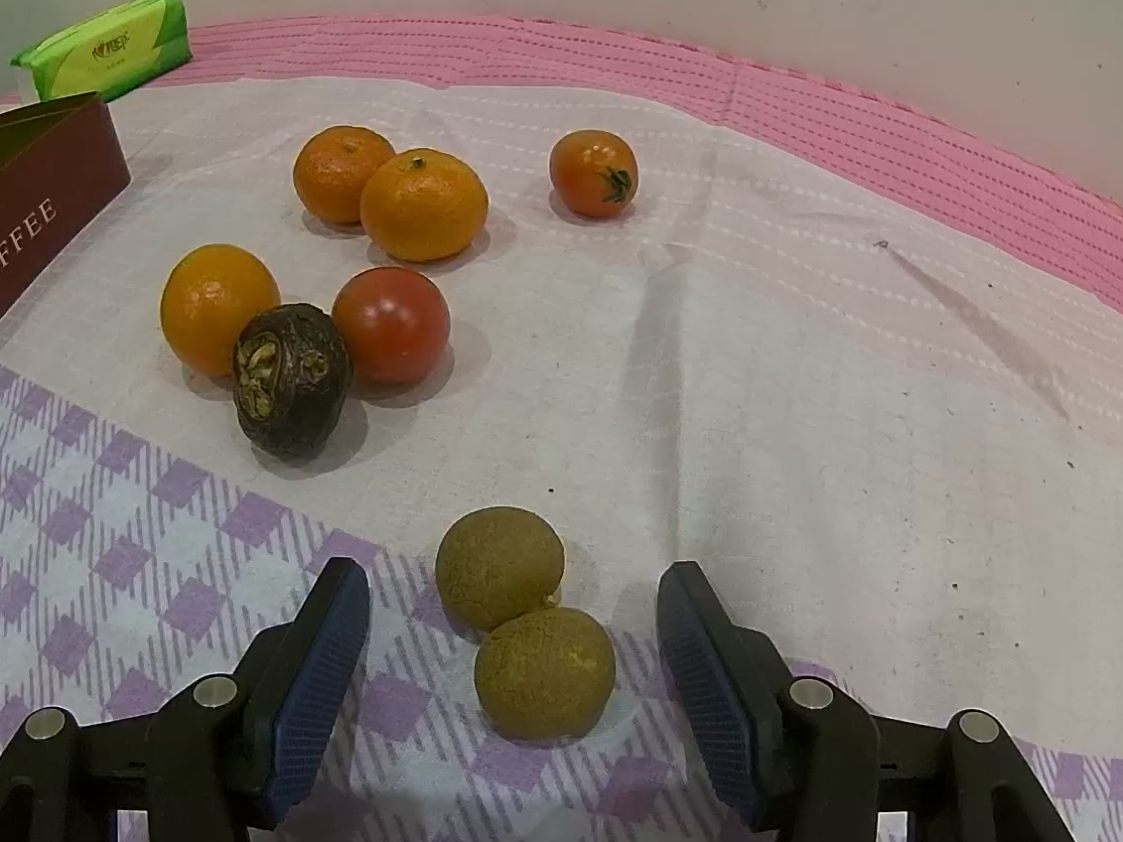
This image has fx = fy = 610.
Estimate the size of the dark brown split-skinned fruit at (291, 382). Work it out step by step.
Physical size: about 3.7 cm
Edge pixels: (285, 461), (298, 303)
Apparent size = sqrt((298 - 285)^2 + (461 - 303)^2) = 159 px
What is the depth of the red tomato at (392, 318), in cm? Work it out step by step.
Physical size: about 3.1 cm
Edge pixels: (372, 269), (419, 384)
Apparent size = sqrt((419 - 372)^2 + (384 - 269)^2) = 124 px
Depth = focal length * physical size / apparent size = 610 * 3.1 / 124 = 15.2 cm
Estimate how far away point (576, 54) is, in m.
0.34
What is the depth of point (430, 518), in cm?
13.5
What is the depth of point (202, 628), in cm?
11.6
